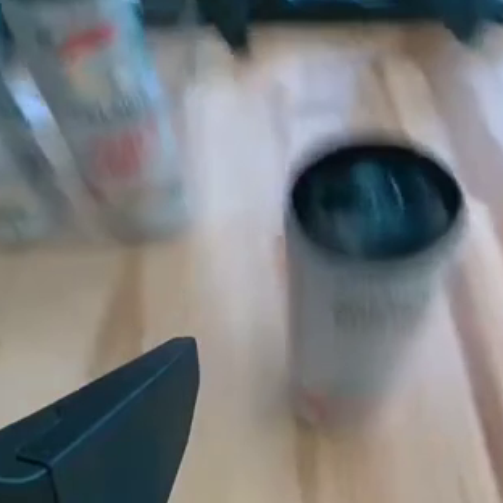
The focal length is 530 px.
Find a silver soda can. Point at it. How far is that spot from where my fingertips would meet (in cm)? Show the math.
Where the fingertips would meet: pixel (371, 356), depth ≈ 10.9 cm
Silver soda can: pixel (73, 15), depth ≈ 21.4 cm
Ahead = object depth - fingertip depth = 21.4 - 10.9 = 10.5 cm
Right of the fingertips ≈ -11.2 cm
Down from the fingertips ≈ -12.2 cm
Distance = √(ahead² + right² + down²) = √(10.5² + (-11.2)² + (-12.2)²) = 19.6 cm
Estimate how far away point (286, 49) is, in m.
0.462
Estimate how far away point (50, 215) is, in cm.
31.8
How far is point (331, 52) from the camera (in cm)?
46.1
